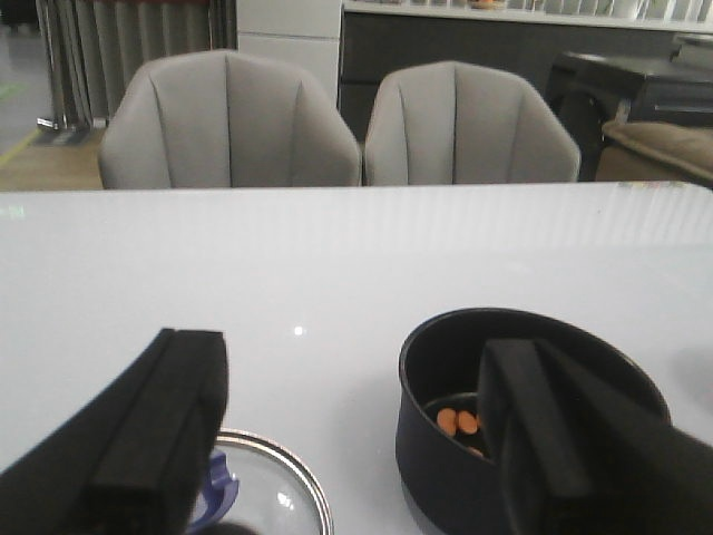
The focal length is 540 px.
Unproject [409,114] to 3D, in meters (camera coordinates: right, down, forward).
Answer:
(0.113, -0.279, 1.187)

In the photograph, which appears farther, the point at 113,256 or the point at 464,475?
the point at 113,256

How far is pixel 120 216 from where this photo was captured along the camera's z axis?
0.747m

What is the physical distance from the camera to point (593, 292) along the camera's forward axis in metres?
0.649

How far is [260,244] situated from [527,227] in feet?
1.286

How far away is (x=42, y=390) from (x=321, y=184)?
734mm

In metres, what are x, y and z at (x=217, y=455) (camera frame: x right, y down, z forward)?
(-0.080, 0.122, 0.316)

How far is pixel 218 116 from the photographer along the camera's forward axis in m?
1.111

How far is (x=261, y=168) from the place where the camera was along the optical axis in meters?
1.141

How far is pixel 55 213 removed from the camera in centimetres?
73.8

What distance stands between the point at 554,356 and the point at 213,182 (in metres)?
1.091

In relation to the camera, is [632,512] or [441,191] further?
[441,191]

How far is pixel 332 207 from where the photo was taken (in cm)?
82.9

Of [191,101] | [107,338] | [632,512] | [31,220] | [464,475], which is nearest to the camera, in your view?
[632,512]

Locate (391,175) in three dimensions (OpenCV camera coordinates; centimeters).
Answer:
(7.2, -14.2, 115.3)

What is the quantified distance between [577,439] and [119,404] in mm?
70

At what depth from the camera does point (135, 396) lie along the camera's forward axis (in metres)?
0.086

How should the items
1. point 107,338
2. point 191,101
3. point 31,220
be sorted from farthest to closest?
1. point 191,101
2. point 31,220
3. point 107,338

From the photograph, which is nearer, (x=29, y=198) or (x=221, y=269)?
(x=221, y=269)

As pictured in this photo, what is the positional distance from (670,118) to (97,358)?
6.606 feet

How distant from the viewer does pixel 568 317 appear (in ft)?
1.960

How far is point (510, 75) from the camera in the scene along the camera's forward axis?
1.255 m

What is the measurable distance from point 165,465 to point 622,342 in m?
0.568
